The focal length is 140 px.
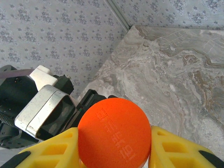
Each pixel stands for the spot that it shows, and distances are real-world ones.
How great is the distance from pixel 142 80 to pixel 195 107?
0.219m

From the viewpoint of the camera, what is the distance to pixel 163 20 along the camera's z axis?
62.5cm

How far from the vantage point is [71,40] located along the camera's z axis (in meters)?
0.714

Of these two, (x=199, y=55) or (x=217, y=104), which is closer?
(x=217, y=104)

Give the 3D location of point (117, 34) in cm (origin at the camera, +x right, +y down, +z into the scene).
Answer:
(2.9, -31.1, 85.4)

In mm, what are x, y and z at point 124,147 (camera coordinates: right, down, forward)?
(6, 34, 74)

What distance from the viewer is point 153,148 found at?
0.224 feet

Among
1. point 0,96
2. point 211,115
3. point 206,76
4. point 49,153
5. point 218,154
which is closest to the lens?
point 49,153

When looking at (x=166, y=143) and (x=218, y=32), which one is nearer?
(x=166, y=143)

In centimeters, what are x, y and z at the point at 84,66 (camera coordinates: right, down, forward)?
(-16.3, -10.1, 81.0)

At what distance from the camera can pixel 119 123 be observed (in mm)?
81

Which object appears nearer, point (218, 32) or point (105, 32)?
point (218, 32)

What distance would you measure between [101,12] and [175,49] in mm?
456

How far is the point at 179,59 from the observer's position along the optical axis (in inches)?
19.97

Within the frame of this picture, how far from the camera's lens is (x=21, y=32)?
23.12 inches

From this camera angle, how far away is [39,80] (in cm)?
13.4

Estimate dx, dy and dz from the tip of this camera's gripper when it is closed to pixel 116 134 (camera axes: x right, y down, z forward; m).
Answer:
(0.001, -0.007, -0.016)

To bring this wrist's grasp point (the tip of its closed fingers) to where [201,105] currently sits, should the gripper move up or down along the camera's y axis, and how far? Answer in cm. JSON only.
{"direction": "down", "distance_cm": 2.6}

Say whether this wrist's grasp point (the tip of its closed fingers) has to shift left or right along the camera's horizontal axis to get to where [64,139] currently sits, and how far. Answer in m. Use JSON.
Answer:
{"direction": "left", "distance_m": 0.028}

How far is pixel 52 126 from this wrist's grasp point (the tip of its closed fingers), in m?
0.060

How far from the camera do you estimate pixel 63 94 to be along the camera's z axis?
117mm

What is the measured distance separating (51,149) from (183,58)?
0.535m

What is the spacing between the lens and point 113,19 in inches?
31.70

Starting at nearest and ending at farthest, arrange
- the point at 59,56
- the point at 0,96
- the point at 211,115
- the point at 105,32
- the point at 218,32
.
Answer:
the point at 0,96
the point at 211,115
the point at 218,32
the point at 59,56
the point at 105,32

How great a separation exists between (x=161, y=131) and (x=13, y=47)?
0.713 meters

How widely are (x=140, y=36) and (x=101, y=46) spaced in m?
0.240

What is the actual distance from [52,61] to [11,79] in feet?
1.890
